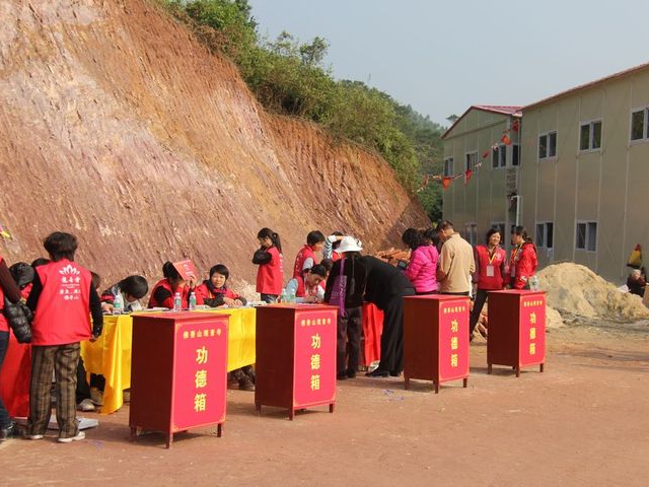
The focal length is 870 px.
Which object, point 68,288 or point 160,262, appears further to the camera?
point 160,262

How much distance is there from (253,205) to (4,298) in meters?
16.4

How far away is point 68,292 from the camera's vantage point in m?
7.36

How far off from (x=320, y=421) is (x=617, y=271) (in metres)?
20.9

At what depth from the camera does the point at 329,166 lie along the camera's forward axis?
31.7 metres

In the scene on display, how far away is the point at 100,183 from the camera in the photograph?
19466 mm

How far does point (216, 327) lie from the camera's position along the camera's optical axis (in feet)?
25.1

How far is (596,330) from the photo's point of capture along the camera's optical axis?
59.8 ft

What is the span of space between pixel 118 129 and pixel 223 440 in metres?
14.3

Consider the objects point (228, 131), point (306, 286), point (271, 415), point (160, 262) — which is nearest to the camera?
point (271, 415)

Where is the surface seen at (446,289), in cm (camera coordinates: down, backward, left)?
(68, -1278, -180)

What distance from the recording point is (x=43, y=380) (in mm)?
7398

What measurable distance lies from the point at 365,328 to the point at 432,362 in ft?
5.34

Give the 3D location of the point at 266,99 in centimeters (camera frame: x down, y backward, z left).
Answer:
(-520, -3150, 211)

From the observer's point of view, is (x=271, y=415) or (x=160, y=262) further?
(x=160, y=262)

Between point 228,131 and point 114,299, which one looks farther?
point 228,131

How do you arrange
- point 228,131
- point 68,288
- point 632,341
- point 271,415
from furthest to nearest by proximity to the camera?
point 228,131
point 632,341
point 271,415
point 68,288

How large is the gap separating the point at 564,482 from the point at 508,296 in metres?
5.38

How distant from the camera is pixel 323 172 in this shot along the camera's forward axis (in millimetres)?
31474

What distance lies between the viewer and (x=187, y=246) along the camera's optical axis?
20.3m

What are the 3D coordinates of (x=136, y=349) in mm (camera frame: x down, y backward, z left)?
(911, -7487, 1616)

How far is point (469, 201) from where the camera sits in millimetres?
42632

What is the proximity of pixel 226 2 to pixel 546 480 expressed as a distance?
25.6 metres
